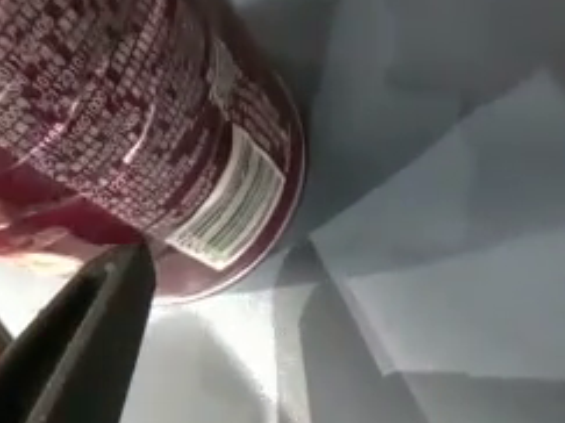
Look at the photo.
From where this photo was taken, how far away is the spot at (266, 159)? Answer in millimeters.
Estimated at 171 millimeters.

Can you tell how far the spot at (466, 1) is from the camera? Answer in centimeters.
That's 20 centimeters.

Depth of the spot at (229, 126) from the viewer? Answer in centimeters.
The camera is 15 centimeters from the spot at (229, 126).

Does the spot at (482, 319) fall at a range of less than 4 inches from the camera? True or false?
false

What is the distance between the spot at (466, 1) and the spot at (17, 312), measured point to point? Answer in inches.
They're about 6 inches apart.

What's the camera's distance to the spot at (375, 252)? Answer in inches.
Estimated at 7 inches.

